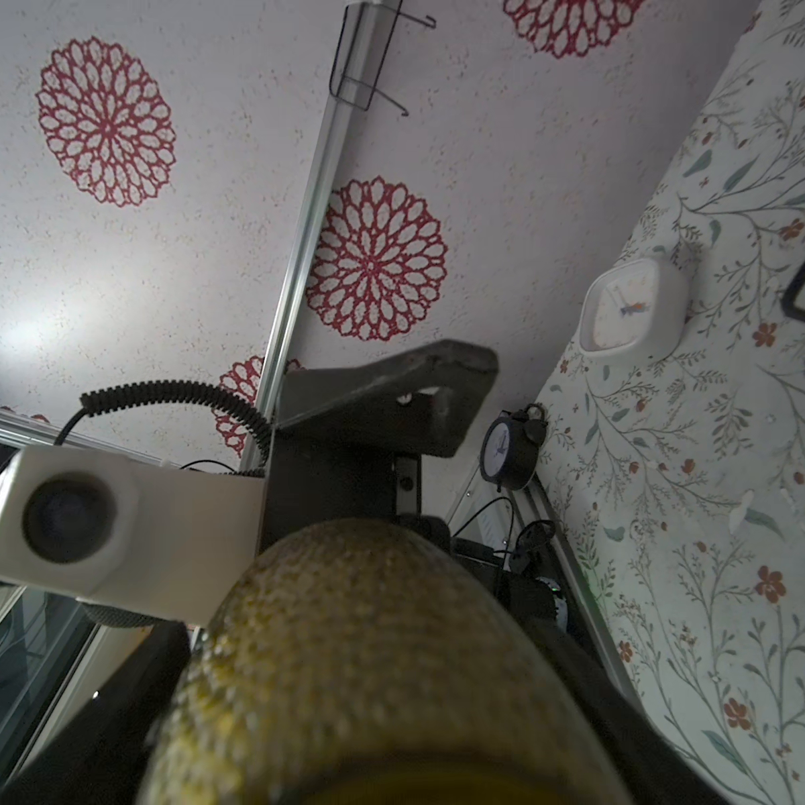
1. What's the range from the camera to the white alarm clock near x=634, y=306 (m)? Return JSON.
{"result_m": 0.425}
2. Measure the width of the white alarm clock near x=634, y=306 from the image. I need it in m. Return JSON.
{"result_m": 0.096}
